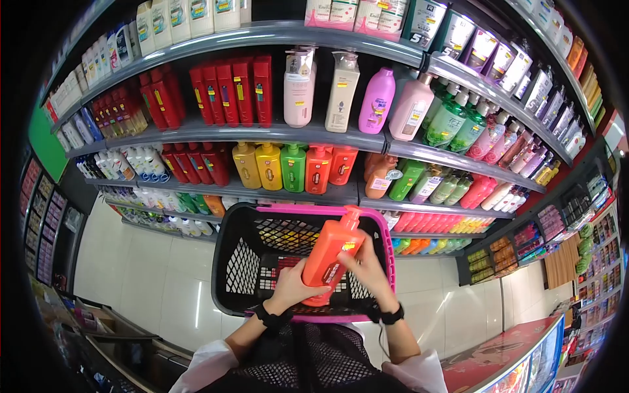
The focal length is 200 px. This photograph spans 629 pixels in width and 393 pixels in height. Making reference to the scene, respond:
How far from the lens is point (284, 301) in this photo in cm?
38.0

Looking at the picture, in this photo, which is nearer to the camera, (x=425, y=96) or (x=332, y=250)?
(x=332, y=250)

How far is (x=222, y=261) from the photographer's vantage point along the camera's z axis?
570 mm

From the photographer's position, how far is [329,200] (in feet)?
2.899

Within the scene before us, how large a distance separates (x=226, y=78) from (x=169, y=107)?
0.258 metres

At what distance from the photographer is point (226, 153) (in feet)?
2.433

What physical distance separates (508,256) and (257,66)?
173.8cm

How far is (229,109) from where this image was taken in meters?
0.465

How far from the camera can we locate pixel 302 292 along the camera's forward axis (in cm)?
39.0

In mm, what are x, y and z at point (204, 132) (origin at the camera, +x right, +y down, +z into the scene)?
(-399, -231, 538)

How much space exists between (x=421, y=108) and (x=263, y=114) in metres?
0.423

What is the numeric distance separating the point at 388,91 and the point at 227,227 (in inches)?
24.73

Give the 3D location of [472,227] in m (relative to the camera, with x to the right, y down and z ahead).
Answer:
(0.999, 0.164, 1.108)

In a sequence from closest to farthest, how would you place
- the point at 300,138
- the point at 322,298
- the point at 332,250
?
the point at 332,250, the point at 322,298, the point at 300,138

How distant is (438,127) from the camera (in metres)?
0.503

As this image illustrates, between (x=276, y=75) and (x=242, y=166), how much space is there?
0.353 m

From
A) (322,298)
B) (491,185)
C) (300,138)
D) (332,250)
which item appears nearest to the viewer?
(332,250)

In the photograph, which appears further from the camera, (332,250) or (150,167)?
(150,167)

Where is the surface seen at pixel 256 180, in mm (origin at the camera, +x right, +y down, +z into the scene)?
(-277, -90, 758)

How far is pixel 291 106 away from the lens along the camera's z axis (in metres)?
0.466

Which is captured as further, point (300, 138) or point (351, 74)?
point (300, 138)

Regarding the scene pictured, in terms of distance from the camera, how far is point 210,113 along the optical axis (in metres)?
0.476

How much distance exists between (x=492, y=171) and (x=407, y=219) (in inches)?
21.19
